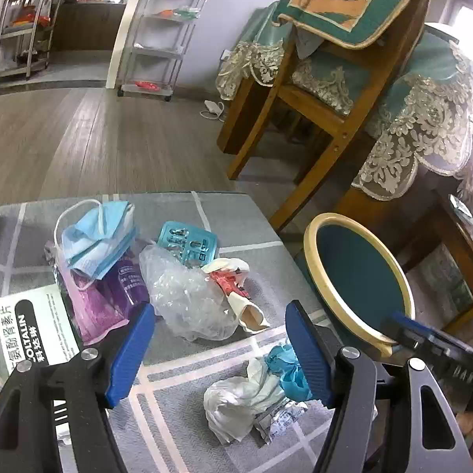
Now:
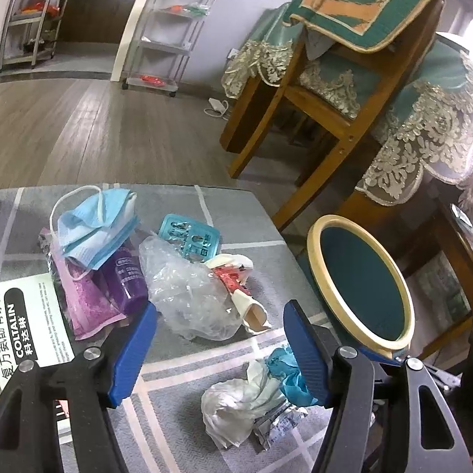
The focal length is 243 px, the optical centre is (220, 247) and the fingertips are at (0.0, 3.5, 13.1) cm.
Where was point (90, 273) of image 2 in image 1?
[94, 282]
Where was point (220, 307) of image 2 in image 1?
[218, 309]
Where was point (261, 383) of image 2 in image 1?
[261, 380]
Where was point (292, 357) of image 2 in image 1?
[291, 355]
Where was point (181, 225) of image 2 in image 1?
[179, 232]
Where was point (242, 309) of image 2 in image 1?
[238, 310]
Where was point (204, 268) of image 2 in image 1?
[201, 272]
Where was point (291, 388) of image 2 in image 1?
[288, 383]
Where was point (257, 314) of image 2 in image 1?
[254, 314]
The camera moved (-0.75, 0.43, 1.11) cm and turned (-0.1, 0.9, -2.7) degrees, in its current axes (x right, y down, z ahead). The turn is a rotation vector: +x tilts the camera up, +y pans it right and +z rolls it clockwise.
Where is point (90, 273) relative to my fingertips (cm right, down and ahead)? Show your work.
Match in image 1: (94, 282)
Lens distortion: too large to triangulate
Depth ≈ 19.1 cm
Right of the camera ≈ -11.5 cm
Down from the camera ≈ 2.3 cm
Offset = (right, down, depth) − fingertips = (-11.5, 2.3, 19.1) − (0.0, 3.5, 13.1) = (-11.5, -1.2, 6.0) cm
Would closing now pinch that exact spot? no
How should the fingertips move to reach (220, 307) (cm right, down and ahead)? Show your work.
Match in image 1: (218, 309)
Lens distortion: small
Without the rotation = (218, 309) rotated by (0.1, -0.9, 2.7) degrees = (211, 308)
Disparity in x = 211 − 220 = -9 px, too small to triangulate
Depth ≈ 18.1 cm
Right of the camera = (x − centre x) × depth / focal length = (220 − 220) × 18.1 / 243 = 0.0 cm
Down from the camera = (y − centre y) × depth / focal length = (307 − 247) × 18.1 / 243 = 4.5 cm
Offset = (right, down, depth) − fingertips = (0.0, 4.5, 18.1) − (0.0, 3.5, 13.1) = (0.0, 1.0, 5.0) cm
Would closing now pinch that exact spot? no
